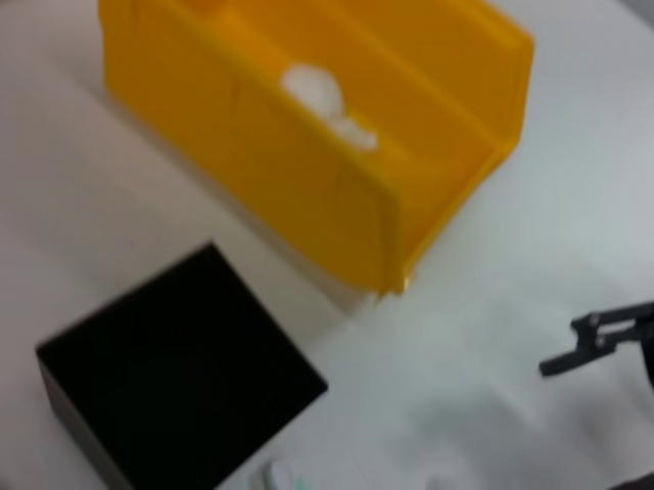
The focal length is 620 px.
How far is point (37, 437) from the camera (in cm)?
29.0
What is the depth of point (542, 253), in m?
0.430
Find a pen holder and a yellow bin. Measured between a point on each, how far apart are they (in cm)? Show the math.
Pen holder: at (183, 379), depth ≈ 31.5 cm
Yellow bin: at (338, 204), depth ≈ 30.1 cm
Gap across the image ≈ 11.7 cm
Depth gap = 31.5 - 30.1 = 1.4 cm
Total distance = √(gap across the image² + depth gap²) = √(11.7² + 1.4²) = 11.8 cm
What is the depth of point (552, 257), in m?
0.431
